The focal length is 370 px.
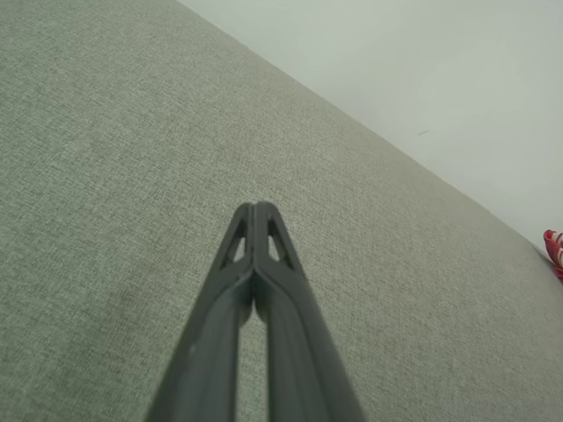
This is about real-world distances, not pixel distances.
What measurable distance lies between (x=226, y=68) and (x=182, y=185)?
16.6cm

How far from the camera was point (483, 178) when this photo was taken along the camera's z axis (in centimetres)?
68.5

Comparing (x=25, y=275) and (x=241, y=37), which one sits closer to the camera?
(x=25, y=275)

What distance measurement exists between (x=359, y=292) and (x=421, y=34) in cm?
45.5

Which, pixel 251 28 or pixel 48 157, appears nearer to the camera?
pixel 48 157

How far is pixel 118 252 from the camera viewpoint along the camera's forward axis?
165mm

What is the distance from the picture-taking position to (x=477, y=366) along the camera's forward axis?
266 millimetres

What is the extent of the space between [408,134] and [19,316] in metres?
0.62

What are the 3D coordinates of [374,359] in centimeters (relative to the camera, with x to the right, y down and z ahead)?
(5.0, 8.1, 21.4)

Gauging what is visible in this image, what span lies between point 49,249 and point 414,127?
59.9 cm

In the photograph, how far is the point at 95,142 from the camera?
0.619 feet

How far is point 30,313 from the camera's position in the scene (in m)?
0.13

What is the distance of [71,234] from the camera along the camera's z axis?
6.14 inches

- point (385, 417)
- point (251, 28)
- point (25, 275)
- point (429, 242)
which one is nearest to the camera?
point (25, 275)

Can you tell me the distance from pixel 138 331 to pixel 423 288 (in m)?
0.20

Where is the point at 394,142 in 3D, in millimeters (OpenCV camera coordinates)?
(195, -120, 651)

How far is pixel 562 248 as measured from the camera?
521mm

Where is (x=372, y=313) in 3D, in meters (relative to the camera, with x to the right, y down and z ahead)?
(0.054, 0.061, 0.234)

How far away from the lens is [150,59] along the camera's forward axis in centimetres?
26.2

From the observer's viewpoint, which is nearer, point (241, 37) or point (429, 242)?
point (429, 242)

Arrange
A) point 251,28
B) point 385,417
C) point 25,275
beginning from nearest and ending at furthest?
point 25,275 < point 385,417 < point 251,28

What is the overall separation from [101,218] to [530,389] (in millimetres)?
315

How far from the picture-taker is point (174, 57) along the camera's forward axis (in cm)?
28.4
